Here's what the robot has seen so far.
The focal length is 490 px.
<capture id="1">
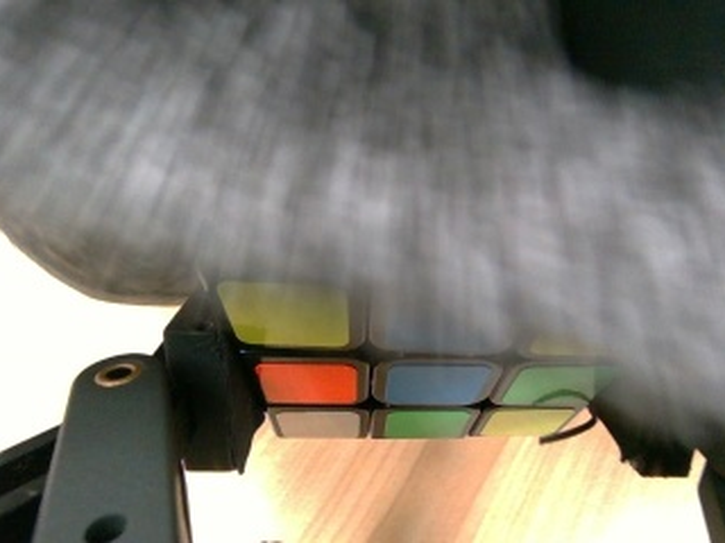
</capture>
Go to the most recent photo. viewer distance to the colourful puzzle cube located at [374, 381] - 9.0 cm
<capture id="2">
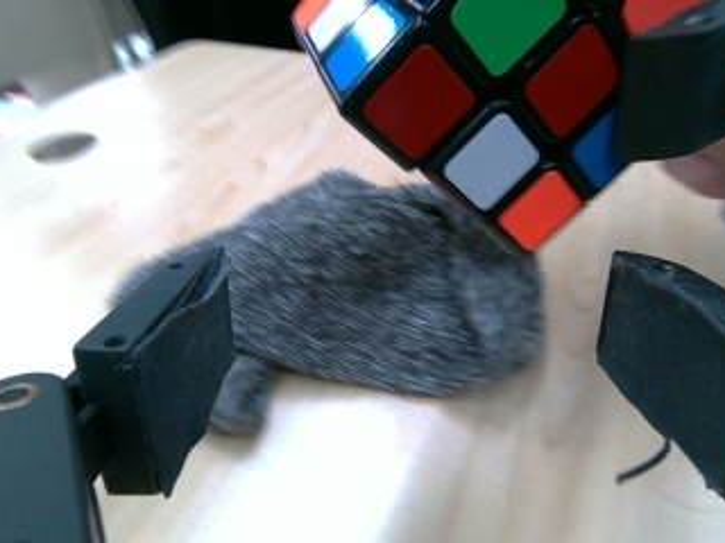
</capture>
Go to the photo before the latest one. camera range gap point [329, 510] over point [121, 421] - 7.7 cm
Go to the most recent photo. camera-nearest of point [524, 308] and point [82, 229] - Point [524, 308]
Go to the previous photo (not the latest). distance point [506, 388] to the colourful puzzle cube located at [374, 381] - 2.5 cm
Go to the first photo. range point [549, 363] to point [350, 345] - 3.5 cm
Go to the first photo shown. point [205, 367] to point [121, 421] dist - 1.6 cm
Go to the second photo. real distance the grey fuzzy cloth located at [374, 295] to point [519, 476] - 8.3 cm
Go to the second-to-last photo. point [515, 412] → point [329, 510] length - 7.3 cm
